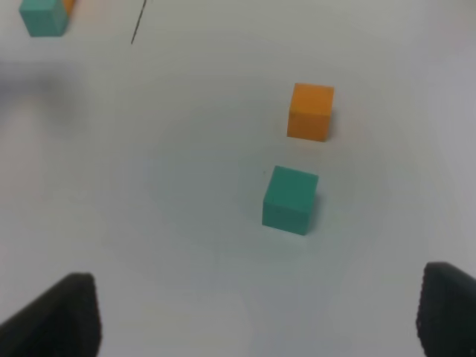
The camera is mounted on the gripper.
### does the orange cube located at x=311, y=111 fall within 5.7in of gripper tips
No

